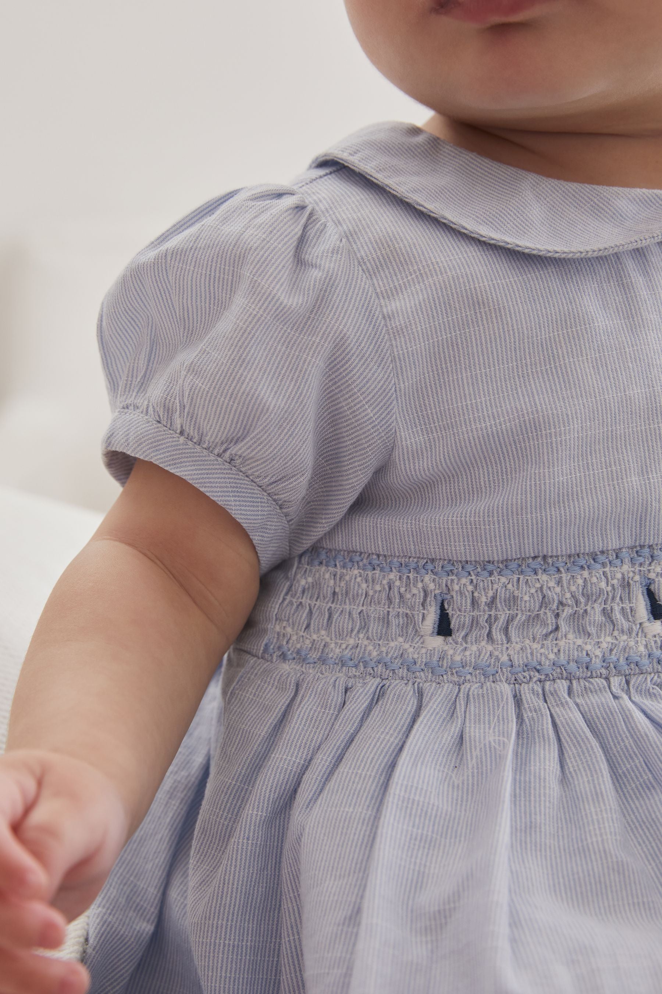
What does the puff sleeve near (x=252, y=366) measure across?

Approximately 10.6 cm

How far is the short sleeve cuff near (x=199, y=473) from me, looking through this camera?

Approximately 42.4 cm

